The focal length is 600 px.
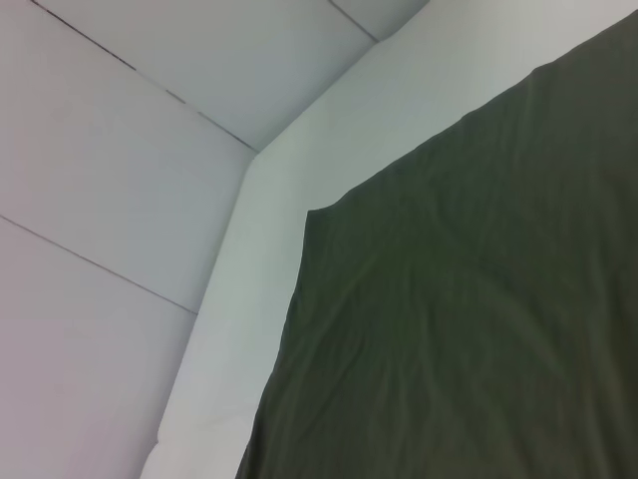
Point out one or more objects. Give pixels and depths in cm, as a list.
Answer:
- shirt [449,320]: 48.9 cm

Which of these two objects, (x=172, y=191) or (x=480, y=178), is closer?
(x=480, y=178)

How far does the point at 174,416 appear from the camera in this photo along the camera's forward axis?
0.874 m

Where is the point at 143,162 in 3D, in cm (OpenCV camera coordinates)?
(-32.2, -14.1, 107.2)

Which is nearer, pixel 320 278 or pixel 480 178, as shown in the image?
pixel 480 178

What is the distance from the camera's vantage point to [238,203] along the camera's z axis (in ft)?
3.817

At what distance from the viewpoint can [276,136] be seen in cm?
119.4

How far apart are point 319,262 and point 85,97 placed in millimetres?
581

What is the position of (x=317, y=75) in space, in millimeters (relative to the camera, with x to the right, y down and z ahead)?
(-13, -291, 1060)

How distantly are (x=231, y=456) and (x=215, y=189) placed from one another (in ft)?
1.948

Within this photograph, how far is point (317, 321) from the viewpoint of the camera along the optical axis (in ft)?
2.168

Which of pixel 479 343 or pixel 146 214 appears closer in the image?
pixel 479 343

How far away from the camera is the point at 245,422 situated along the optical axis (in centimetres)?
68.7

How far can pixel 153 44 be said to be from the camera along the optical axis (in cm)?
106.2

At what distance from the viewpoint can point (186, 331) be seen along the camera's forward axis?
1012 millimetres

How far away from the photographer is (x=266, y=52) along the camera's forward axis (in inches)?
40.90

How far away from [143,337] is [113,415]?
12.6 centimetres

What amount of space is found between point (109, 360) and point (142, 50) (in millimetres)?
542
